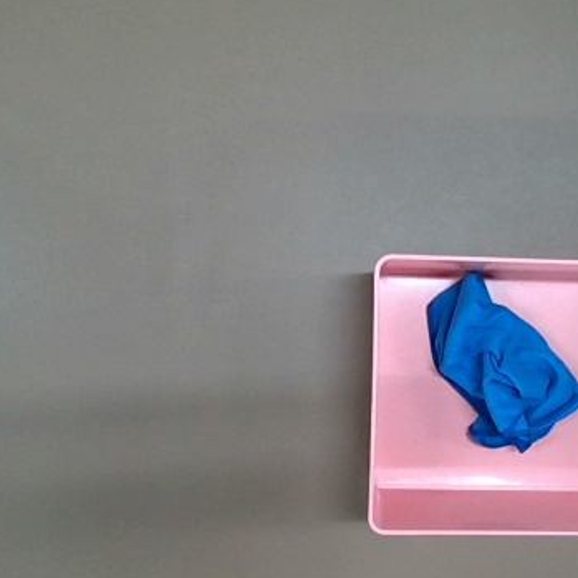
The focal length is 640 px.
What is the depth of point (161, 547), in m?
0.67
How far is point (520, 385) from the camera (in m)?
0.60
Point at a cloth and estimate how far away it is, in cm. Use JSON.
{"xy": [491, 355], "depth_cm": 59.4}
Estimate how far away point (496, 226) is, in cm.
62.9
